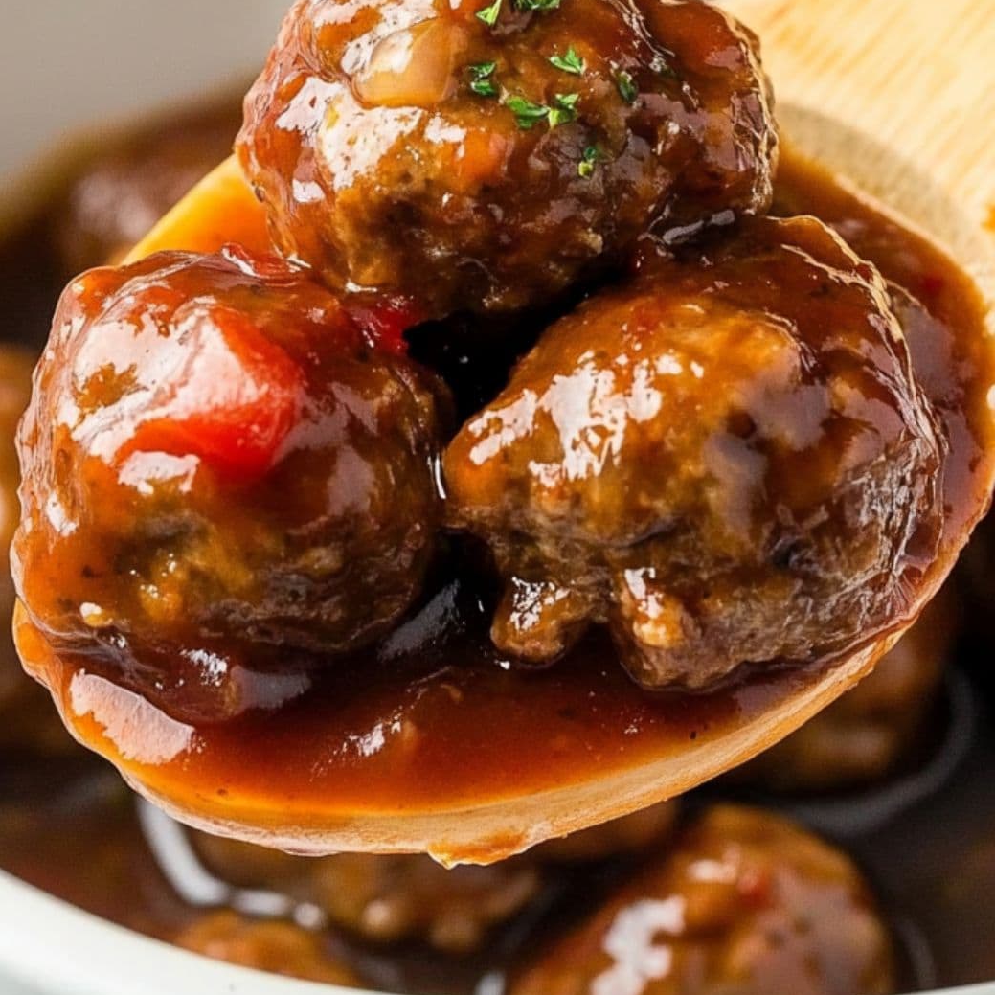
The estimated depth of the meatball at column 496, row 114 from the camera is 21 centimetres.
